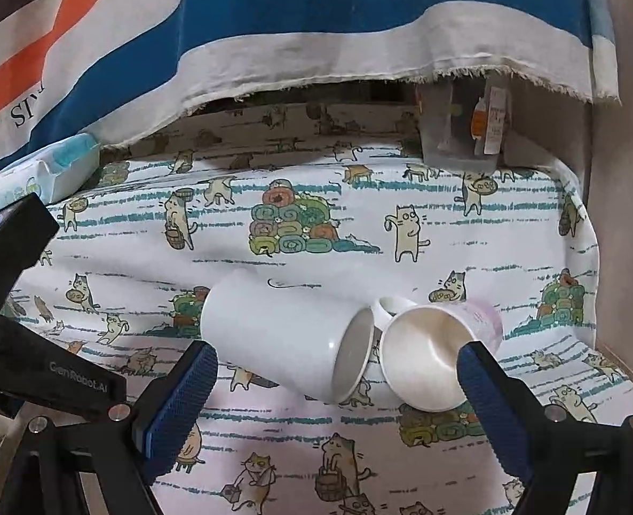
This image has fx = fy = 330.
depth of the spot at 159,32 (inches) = 9.2
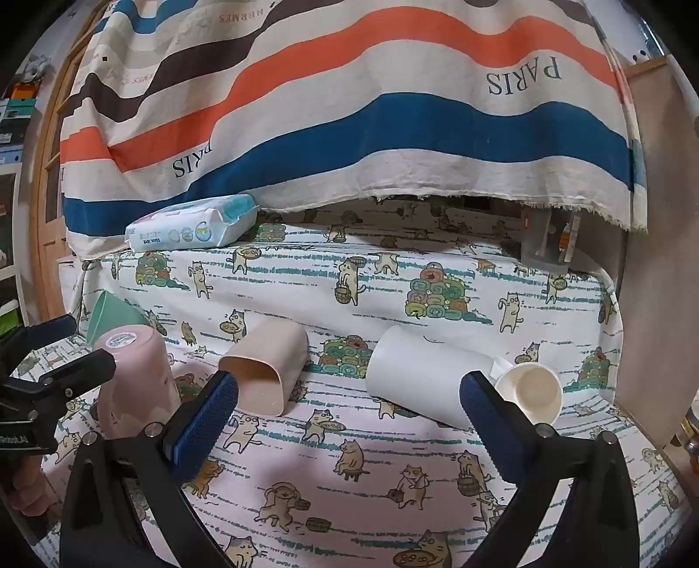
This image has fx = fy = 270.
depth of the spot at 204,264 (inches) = 12.1
